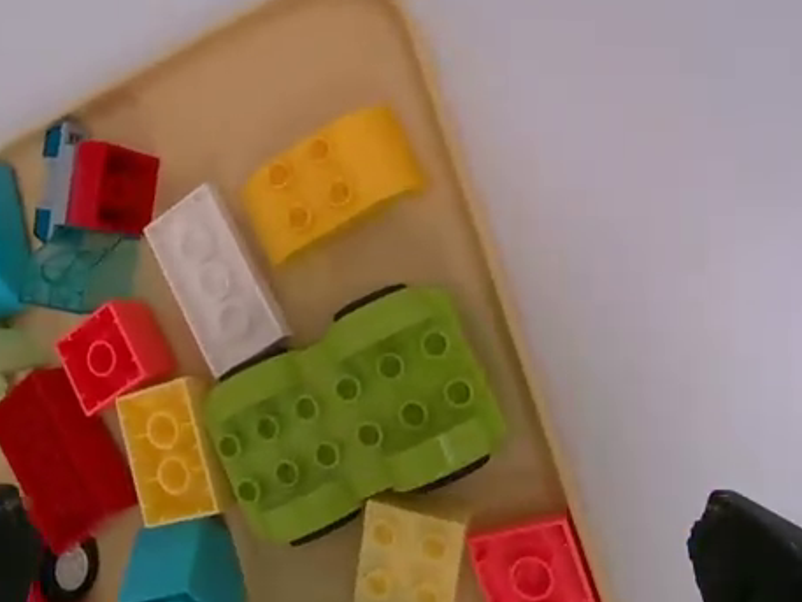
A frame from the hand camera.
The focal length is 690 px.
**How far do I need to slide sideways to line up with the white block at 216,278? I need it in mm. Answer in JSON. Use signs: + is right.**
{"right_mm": -51}

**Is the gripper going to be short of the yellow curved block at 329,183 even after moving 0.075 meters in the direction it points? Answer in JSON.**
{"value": true}

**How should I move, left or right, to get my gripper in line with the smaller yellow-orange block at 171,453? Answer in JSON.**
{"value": "left"}

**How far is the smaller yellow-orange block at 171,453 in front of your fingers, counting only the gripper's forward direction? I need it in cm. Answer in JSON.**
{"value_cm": 12.0}

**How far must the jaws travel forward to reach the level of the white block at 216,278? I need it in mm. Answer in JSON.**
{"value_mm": 152}

